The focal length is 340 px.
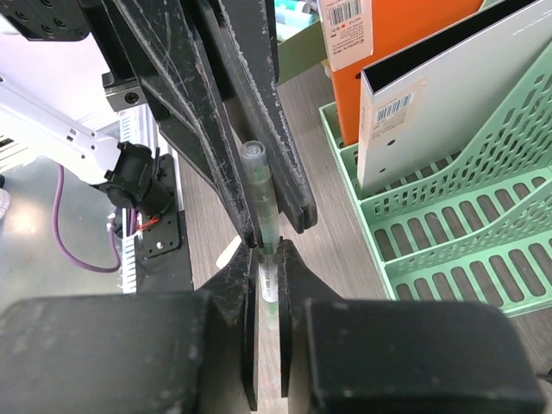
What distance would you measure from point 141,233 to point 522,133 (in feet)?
1.855

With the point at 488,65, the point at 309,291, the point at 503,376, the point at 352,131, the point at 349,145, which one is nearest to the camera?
the point at 503,376

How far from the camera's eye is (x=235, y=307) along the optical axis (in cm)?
7.4

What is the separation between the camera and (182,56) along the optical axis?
0.097m

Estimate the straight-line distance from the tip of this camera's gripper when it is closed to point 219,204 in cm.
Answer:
43.5

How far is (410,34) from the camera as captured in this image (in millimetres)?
303

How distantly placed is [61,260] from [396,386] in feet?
2.421

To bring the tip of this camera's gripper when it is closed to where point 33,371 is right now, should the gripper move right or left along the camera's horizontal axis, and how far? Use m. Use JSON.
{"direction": "left", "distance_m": 0.019}

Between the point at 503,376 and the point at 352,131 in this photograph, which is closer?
the point at 503,376

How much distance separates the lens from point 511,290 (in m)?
0.397

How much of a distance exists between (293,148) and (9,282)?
0.774m

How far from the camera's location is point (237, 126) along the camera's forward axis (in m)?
0.119

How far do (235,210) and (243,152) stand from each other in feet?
0.061

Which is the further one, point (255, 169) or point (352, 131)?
point (352, 131)

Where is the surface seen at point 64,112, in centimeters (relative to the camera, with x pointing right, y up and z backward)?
(-48.3, 21.3, -75.8)

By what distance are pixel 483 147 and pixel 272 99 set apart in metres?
0.344

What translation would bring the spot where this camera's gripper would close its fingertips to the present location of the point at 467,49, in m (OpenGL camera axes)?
(0.122, 0.117, -0.060)

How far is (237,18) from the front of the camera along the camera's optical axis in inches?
3.91

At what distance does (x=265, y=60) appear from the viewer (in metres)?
0.102

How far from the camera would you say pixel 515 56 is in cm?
24.5

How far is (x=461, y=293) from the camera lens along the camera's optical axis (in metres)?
0.411

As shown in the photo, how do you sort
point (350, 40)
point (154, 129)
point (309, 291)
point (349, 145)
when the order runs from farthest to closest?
point (154, 129) → point (349, 145) → point (350, 40) → point (309, 291)

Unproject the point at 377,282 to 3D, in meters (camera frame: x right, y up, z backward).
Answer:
(0.133, -0.101, -0.448)

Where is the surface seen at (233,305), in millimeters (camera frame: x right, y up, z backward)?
(-10, -22, -75)

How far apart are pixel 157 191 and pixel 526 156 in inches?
20.60

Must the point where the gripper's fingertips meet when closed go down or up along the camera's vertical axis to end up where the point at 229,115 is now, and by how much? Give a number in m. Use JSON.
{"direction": "up", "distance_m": 0.051}

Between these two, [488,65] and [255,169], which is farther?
[488,65]
